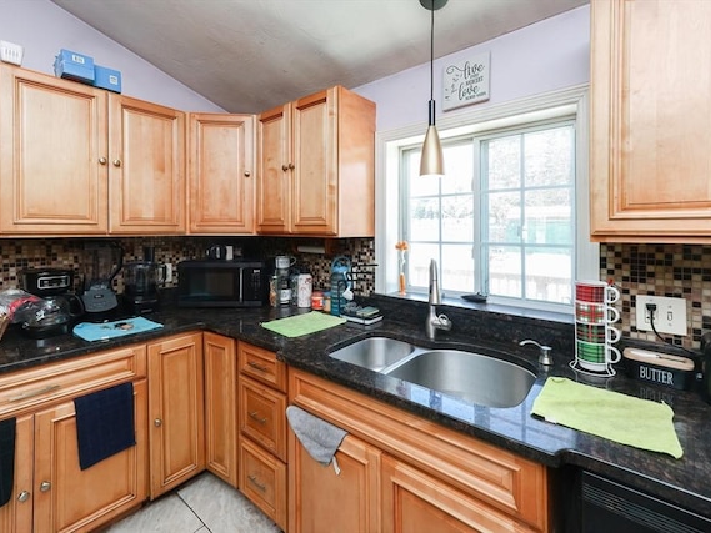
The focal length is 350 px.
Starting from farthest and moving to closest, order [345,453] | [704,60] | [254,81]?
[254,81] → [345,453] → [704,60]

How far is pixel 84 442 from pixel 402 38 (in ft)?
7.48

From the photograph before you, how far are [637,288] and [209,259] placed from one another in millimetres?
2214

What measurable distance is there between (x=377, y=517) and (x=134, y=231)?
179 cm

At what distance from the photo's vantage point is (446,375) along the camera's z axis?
60.0 inches

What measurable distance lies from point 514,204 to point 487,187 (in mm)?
159

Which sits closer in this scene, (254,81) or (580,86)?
(580,86)

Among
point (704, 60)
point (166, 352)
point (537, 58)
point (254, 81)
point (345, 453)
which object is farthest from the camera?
point (254, 81)

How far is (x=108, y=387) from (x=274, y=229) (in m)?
1.14

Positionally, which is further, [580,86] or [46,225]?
[46,225]

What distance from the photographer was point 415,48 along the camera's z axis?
1.69m

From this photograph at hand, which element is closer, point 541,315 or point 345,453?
point 345,453

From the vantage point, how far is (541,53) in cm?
143

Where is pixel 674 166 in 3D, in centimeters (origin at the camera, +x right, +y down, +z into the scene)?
(86, -27, 93)

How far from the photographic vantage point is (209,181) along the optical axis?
2137 millimetres

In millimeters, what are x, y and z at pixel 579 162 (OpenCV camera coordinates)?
(888, -411, 1378)

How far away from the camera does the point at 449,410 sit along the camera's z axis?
0.96 meters

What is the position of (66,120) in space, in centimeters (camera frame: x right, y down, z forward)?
(-137, -69, 165)

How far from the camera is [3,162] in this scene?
4.88 ft

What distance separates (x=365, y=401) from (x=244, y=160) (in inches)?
65.9

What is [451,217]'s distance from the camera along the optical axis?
6.23 feet

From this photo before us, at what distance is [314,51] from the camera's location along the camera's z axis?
72.4 inches

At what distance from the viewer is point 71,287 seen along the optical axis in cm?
182
